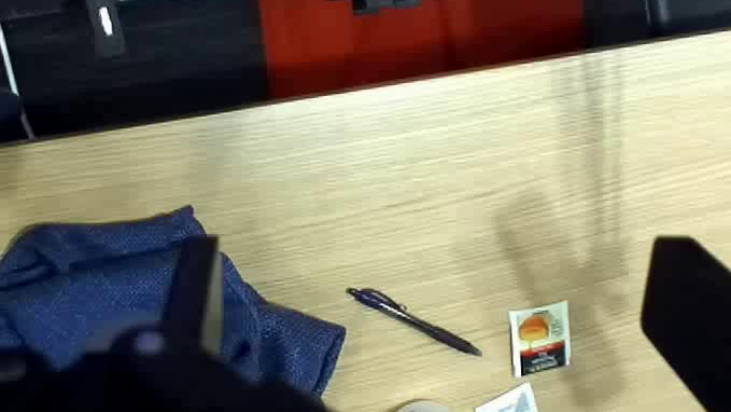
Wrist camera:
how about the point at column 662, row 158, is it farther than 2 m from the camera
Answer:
no
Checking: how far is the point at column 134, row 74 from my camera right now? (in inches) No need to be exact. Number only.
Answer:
49
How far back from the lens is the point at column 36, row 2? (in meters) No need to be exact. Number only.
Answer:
0.51
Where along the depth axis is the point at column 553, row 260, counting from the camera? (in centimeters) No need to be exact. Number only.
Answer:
75
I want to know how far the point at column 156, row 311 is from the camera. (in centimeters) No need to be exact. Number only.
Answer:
54
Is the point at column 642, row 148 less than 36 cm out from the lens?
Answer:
no
